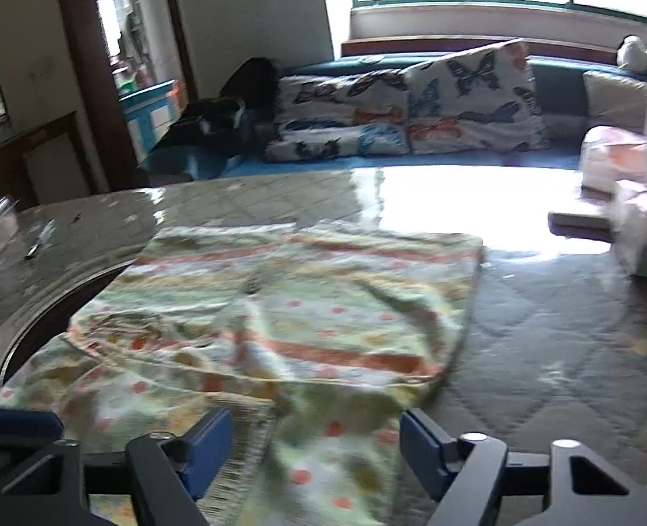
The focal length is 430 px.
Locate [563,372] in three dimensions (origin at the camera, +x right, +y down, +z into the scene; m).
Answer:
(0.143, 0.061, 0.220)

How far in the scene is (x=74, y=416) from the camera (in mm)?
225

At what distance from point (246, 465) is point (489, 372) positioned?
0.145 metres

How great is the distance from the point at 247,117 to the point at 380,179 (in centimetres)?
129.9

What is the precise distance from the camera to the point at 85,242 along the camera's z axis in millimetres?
511

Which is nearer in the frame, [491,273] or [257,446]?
[257,446]

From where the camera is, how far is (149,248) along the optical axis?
435 millimetres

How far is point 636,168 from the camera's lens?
1.266ft

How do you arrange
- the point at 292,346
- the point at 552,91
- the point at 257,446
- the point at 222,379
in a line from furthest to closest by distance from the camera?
1. the point at 552,91
2. the point at 292,346
3. the point at 222,379
4. the point at 257,446

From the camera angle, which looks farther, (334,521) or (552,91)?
(552,91)

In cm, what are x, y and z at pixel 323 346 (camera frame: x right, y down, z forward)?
(0.0, 5.1, 26.4)

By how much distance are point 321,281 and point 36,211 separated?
27.23 inches

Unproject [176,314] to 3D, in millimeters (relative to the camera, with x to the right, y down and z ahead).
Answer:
(-117, 39, 326)

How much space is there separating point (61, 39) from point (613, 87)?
119.87 inches

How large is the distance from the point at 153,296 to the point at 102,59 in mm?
2708

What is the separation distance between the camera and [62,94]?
2.310 meters

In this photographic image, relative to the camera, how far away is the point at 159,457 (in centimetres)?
8.2

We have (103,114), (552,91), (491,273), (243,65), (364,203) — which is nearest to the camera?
(491,273)

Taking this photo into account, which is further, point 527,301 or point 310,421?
point 527,301

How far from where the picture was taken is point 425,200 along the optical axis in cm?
44.8

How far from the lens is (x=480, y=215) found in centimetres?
40.7

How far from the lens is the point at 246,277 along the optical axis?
36.1cm

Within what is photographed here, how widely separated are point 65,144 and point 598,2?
357.0cm
